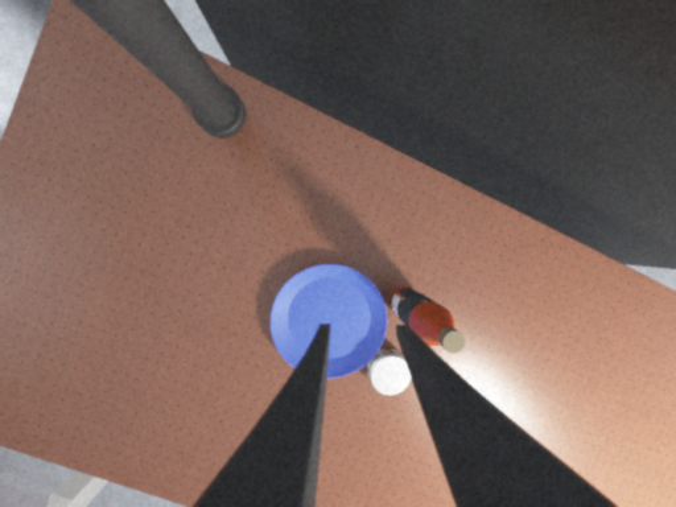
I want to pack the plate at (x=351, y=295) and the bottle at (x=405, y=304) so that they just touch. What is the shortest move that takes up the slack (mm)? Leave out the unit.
14
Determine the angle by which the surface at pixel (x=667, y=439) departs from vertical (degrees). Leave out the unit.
90
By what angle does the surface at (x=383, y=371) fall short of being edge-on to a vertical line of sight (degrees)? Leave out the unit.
90
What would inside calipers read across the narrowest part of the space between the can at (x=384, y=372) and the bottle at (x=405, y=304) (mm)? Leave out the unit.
68
